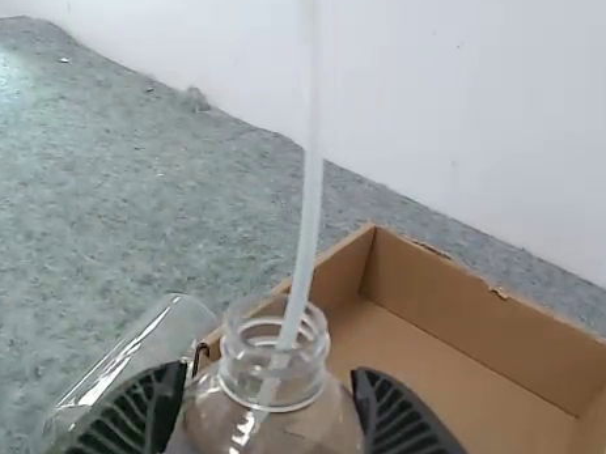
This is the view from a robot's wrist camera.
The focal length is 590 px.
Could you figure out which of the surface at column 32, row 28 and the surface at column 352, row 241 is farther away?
the surface at column 32, row 28

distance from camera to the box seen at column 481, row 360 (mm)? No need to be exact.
353 millimetres

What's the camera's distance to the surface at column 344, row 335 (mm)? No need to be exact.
349 millimetres

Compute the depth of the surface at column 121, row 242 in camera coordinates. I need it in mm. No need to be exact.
387 millimetres

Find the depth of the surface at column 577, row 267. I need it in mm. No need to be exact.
479 millimetres

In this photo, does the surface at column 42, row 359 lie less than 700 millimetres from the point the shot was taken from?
yep

